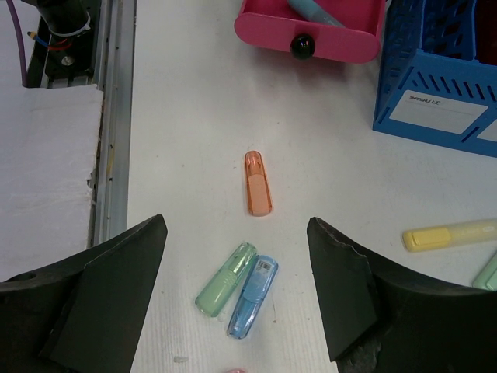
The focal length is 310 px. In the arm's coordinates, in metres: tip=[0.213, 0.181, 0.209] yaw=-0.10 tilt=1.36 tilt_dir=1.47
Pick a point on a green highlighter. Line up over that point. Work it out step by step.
Green highlighter: at (214, 295)
Going straight down, the gripper lands at: (240, 289)
Offset right in the picture ≈ -0.025 m
Offset up in the picture ≈ -0.008 m
Picture right, in the arm's axes = (cos(yaw), sin(yaw)) = (cos(-0.10), sin(-0.10)) = (0.995, -0.100)
Picture up, in the arm's axes = (-sin(yaw), cos(yaw)) = (0.100, 0.995)
Move = offset right × picture right + offset up × picture up = -0.025 × (0.995, -0.100) + (-0.008) × (0.100, 0.995) = (-0.026, -0.005) m
New position = tip + move = (0.213, 0.181) + (-0.026, -0.005) = (0.187, 0.176) m
Distance to move = √((-0.026)² + (-0.005)²) = 0.026 m
Already lined up (within 0.02 m)? 0.026 ≥ 0.02, so no
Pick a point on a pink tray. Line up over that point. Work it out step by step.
Pink tray: at (266, 23)
Going straight down, the gripper lands at: (240, 289)
Offset right in the picture ≈ 0.026 m
Offset up in the picture ≈ 0.287 m
Picture right, in the arm's axes = (cos(yaw), sin(yaw)) = (cos(-0.10), sin(-0.10)) = (0.995, -0.100)
Picture up, in the arm's axes = (-sin(yaw), cos(yaw)) = (0.100, 0.995)
Move = offset right × picture right + offset up × picture up = 0.026 × (0.995, -0.100) + 0.287 × (0.100, 0.995) = (0.055, 0.283) m
New position = tip + move = (0.213, 0.181) + (0.055, 0.283) = (0.268, 0.464) m
Distance to move = √(0.055² + 0.283²) = 0.288 m
Already lined up (within 0.02 m)? 0.288 ≥ 0.02, so no
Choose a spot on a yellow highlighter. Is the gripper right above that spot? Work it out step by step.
Yellow highlighter: at (480, 231)
Going straight down, the gripper lands at: (240, 289)
Offset right in the picture ≈ 0.268 m
Offset up in the picture ≈ 0.062 m
Picture right, in the arm's axes = (cos(yaw), sin(yaw)) = (cos(-0.10), sin(-0.10)) = (0.995, -0.100)
Picture up, in the arm's axes = (-sin(yaw), cos(yaw)) = (0.100, 0.995)
Move = offset right × picture right + offset up × picture up = 0.268 × (0.995, -0.100) + 0.062 × (0.100, 0.995) = (0.273, 0.035) m
New position = tip + move = (0.213, 0.181) + (0.273, 0.035) = (0.486, 0.216) m
Distance to move = √(0.273² + 0.035²) = 0.275 m
Lined up (within 0.02 m)? 0.275 ≥ 0.02, so no
